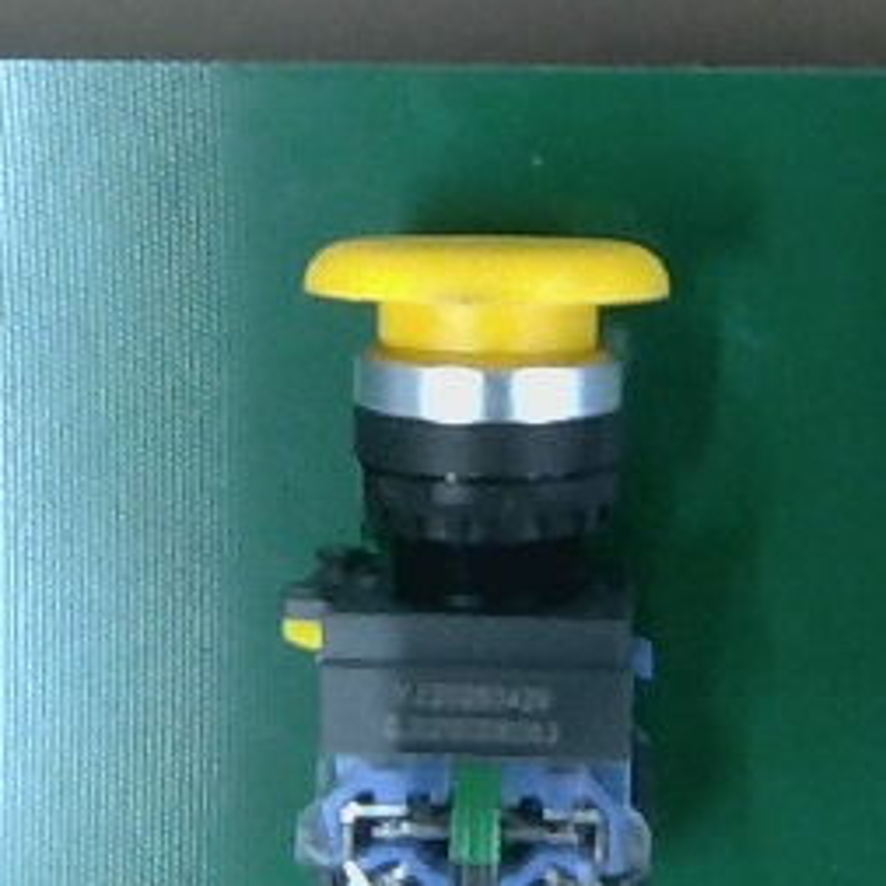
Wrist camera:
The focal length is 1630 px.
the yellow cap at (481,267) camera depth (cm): 17.8
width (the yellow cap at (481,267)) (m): 0.015
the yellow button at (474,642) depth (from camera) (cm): 17.6
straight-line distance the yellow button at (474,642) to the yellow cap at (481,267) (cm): 4.1
